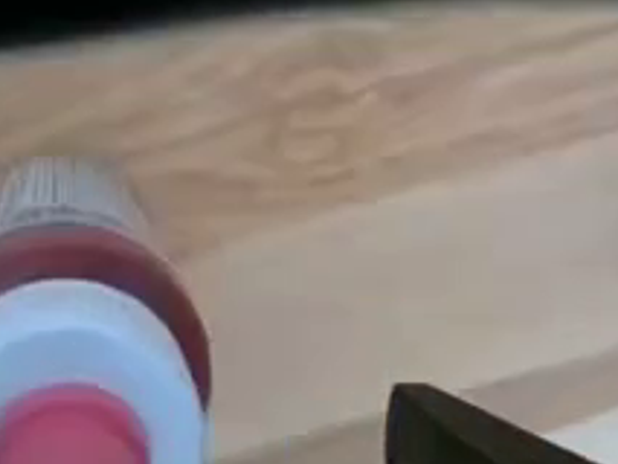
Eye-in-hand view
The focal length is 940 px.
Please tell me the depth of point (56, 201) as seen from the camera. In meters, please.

~0.129 meters.

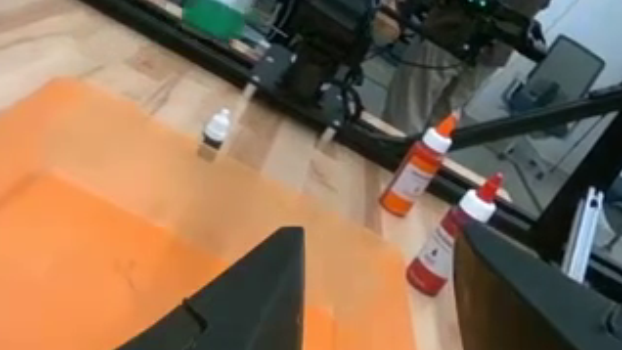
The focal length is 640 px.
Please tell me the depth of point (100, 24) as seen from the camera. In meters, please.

~0.706 meters.

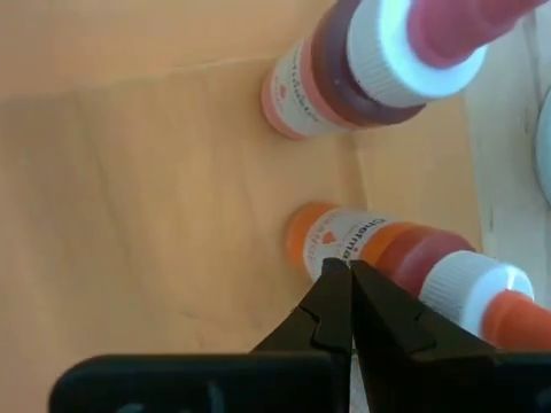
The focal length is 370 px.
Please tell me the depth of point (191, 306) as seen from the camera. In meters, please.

~0.166 meters.

